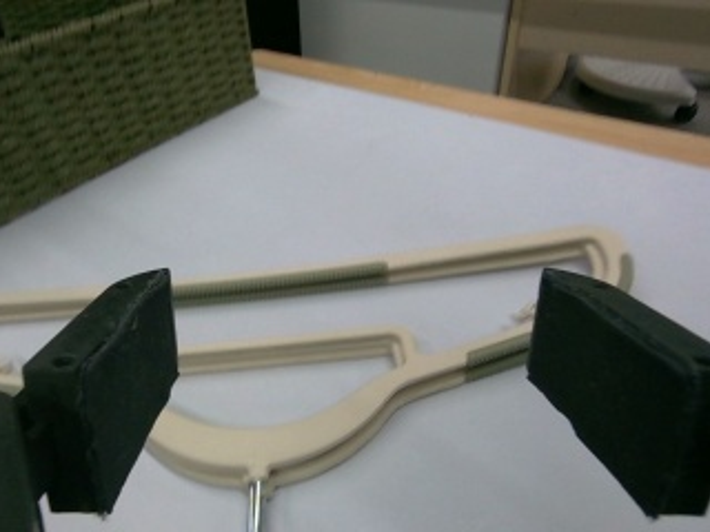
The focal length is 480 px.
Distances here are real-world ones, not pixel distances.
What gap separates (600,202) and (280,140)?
0.27 meters

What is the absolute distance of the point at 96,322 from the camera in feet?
0.24

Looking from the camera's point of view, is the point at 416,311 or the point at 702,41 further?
the point at 702,41

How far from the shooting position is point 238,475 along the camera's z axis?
208 millimetres

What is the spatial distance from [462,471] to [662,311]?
0.15 meters

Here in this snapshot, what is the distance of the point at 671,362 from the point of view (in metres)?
0.07

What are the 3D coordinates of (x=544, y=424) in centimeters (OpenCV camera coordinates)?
(8.4, 7.1, 22.5)

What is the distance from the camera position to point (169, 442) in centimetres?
21.3

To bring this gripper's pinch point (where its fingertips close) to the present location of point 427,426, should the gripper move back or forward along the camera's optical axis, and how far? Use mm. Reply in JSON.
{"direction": "forward", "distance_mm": 112}

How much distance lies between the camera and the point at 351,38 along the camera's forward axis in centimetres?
167.7

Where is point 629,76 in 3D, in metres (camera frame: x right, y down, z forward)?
(0.900, -0.629, 1.676)

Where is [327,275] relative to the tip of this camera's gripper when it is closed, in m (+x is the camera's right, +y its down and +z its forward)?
(-0.016, 0.000, 0.184)

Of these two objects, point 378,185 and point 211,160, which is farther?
point 211,160

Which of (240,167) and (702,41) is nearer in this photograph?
(240,167)

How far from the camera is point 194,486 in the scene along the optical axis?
8.09 inches

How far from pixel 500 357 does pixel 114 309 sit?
0.678 feet

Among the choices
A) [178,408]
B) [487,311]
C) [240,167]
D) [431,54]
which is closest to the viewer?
[178,408]

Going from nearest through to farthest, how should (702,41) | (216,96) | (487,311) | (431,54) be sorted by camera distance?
(487,311)
(216,96)
(702,41)
(431,54)

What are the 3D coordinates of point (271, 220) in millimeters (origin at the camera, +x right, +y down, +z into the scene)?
(-62, -33, 351)

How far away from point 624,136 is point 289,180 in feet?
0.99

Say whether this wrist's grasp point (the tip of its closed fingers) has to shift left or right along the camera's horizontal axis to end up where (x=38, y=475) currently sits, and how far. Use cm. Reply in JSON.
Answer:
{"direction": "left", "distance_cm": 4.0}

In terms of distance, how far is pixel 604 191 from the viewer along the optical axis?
35.7 cm

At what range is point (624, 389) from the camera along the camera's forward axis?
79 mm

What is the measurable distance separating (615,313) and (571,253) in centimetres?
23.6

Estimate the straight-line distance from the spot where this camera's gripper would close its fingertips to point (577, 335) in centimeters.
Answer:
4.8

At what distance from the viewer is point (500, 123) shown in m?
0.45

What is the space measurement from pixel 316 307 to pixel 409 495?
0.387 feet
